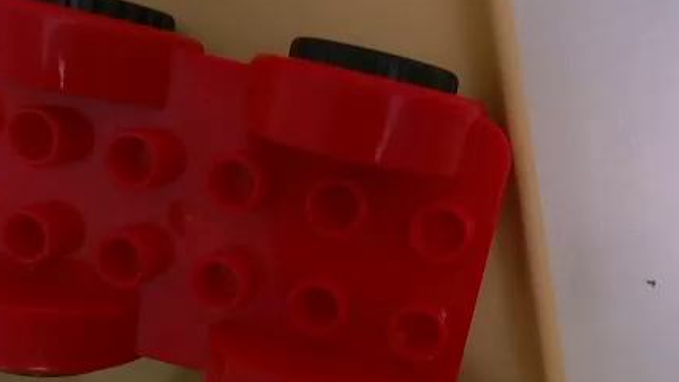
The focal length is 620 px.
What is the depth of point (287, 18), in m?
0.110
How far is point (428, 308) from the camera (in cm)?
9.3
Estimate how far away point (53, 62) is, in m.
0.087
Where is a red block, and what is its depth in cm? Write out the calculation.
Position in the image: (274, 224)
Opposite edges: (155, 356), (221, 59)
Span in pixels = sqrt((221 - 155)**2 + (356 - 59)**2) = 304 px
True span ~ 5.0 cm
Depth = focal length * true span / span in pixels = 620 * 5.0 / 304 = 10.2 cm
